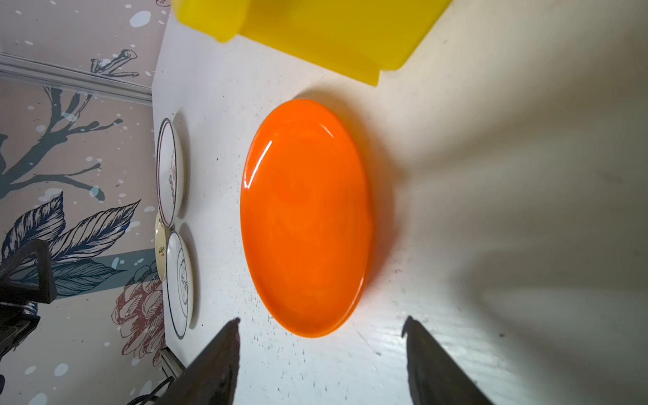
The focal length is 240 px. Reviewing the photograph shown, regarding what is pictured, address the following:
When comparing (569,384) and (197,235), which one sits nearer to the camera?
(569,384)

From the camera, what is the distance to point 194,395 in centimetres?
6.2

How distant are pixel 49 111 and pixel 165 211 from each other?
0.474m

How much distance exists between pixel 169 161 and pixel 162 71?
0.845 feet

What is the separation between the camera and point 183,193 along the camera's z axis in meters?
0.430

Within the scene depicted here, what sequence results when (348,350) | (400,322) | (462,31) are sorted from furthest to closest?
(348,350) → (400,322) → (462,31)

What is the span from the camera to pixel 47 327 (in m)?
0.574

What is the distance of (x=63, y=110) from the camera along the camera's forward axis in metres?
0.647

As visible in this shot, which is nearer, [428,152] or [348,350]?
[428,152]

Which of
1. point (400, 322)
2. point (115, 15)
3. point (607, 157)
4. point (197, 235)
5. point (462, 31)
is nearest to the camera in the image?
point (607, 157)

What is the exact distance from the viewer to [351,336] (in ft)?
0.502

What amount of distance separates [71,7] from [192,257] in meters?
0.573

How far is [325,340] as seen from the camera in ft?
0.559

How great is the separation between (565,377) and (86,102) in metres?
1.019

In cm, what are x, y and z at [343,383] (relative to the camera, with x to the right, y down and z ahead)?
(1.3, 10.9, 16.0)

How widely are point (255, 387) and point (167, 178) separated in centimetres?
45.5

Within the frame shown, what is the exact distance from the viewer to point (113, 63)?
0.647 meters

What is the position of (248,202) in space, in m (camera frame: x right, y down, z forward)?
(-0.065, 0.000, 0.210)

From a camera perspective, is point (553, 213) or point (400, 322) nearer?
point (553, 213)

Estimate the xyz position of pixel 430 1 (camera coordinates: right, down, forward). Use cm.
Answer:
(4.3, -7.6, 9.5)

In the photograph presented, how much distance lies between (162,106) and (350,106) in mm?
654

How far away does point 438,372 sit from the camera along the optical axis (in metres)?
0.070

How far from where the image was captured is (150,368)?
682 mm
